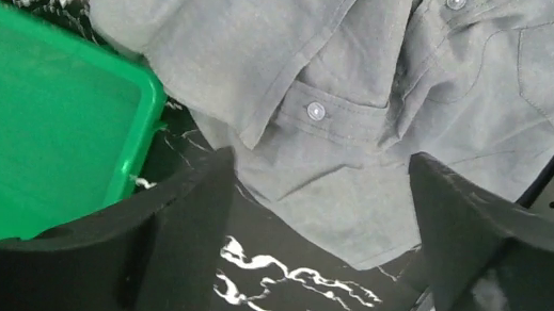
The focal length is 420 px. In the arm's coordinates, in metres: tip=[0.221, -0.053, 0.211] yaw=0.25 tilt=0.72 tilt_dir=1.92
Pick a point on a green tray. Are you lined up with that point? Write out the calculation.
Green tray: pixel (50, 127)
Where the gripper would land if it went straight down: (341, 114)
Gap right in the image ≈ -0.266 m
Gap up in the image ≈ -0.033 m
Image right, in the arm's axes = (cos(yaw), sin(yaw)) = (cos(0.25), sin(0.25)) = (0.969, 0.247)
Image up, in the arm's axes = (-sin(yaw), cos(yaw)) = (-0.247, 0.969)
Move = gap right * image right + gap up * image up = -0.266 * (0.969, 0.247) + (-0.033) * (-0.247, 0.969) = (-0.250, -0.098) m
Goal = tip + move = (0.221, -0.053) + (-0.250, -0.098) = (-0.029, -0.151) m
Length of the move = sqrt((-0.250)^2 + (-0.098)^2) = 0.269 m
Lined up (within 0.02 m)? 0.269 >= 0.02, so no
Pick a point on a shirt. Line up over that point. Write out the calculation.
Shirt: pixel (349, 10)
Where the gripper would land if it went straight down: (341, 114)
Gap right in the image ≈ 0.004 m
Gap up in the image ≈ 0.062 m
Image right, in the arm's axes = (cos(yaw), sin(yaw)) = (cos(0.25), sin(0.25)) = (0.969, 0.247)
Image up, in the arm's axes = (-sin(yaw), cos(yaw)) = (-0.247, 0.969)
Move = gap right * image right + gap up * image up = 0.004 * (0.969, 0.247) + 0.062 * (-0.247, 0.969) = (-0.011, 0.061) m
Goal = tip + move = (0.221, -0.053) + (-0.011, 0.061) = (0.210, 0.008) m
Length of the move = sqrt((-0.011)^2 + 0.061^2) = 0.062 m
Lined up already (within 0.02 m)? 0.062 >= 0.02, so no
